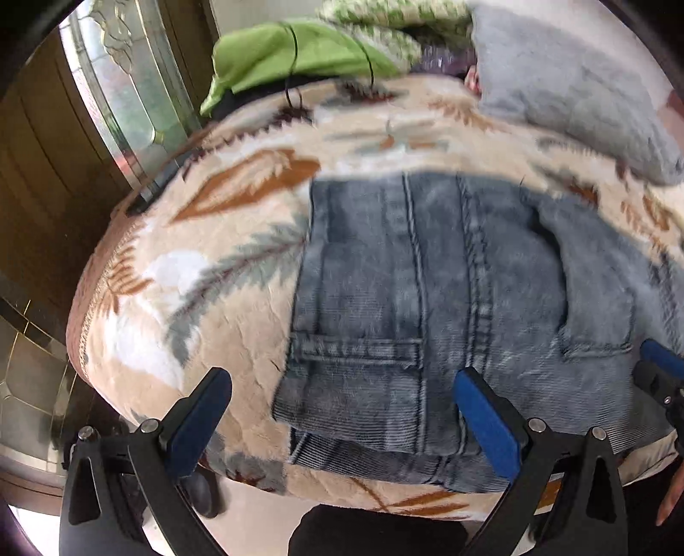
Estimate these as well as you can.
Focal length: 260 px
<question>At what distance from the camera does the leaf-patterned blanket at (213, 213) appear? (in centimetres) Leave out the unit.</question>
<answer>21.9</answer>
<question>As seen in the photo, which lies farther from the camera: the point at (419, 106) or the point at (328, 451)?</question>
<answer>point at (419, 106)</answer>
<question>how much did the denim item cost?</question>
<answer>can't tell from the photo</answer>
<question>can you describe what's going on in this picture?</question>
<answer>a folded piece of grey-blue denim clothing is lying on a bed with a leafy, beige cover. there's a grey pillow and some green fabric towards the back, and a patterned glass panel set in dark wood on the left. black gripper parts with blue pads stick into the view from the bottom and right.</answer>
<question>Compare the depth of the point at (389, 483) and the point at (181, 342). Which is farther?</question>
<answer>point at (181, 342)</answer>
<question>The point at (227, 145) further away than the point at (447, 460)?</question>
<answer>yes</answer>
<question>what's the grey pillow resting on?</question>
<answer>it's on the bed with the leafy cover.</answer>
